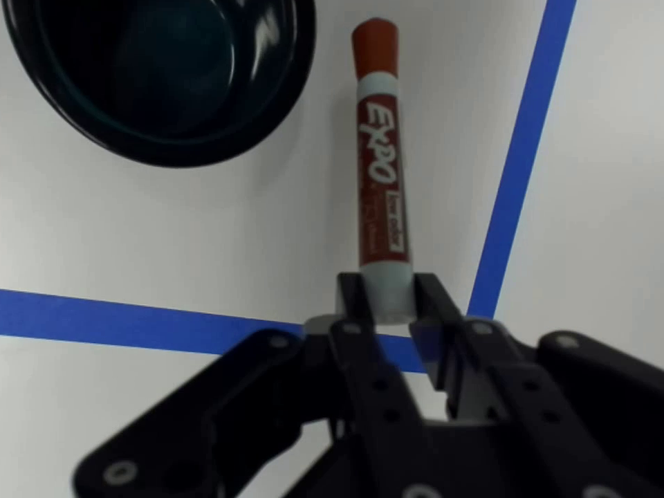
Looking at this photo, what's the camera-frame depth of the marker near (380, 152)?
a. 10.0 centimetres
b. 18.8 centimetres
b
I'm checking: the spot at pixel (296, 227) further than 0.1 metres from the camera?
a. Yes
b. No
a
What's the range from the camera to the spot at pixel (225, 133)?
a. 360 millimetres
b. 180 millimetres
b
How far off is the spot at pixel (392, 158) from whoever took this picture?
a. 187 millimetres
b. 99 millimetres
a
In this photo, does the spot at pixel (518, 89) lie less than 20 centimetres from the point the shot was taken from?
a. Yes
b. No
b
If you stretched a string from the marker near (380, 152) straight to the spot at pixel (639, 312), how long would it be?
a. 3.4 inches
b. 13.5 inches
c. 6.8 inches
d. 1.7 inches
b
